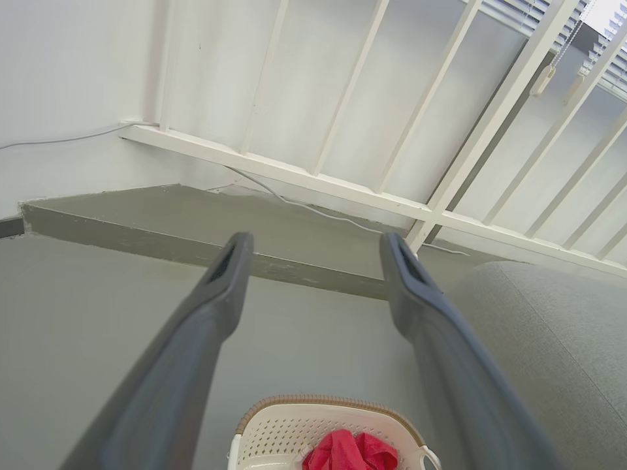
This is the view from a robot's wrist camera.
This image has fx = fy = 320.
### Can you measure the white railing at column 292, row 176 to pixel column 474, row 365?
78.4 centimeters or so.

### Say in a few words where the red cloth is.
Inside the cream basket

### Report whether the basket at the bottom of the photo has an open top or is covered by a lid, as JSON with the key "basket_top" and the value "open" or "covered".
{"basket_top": "open"}

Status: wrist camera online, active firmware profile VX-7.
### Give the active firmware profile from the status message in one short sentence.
The active firmware profile is VX-7.

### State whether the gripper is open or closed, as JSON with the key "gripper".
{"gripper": "open"}

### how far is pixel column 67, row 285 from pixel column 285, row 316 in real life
It comes to 46.0 centimeters.

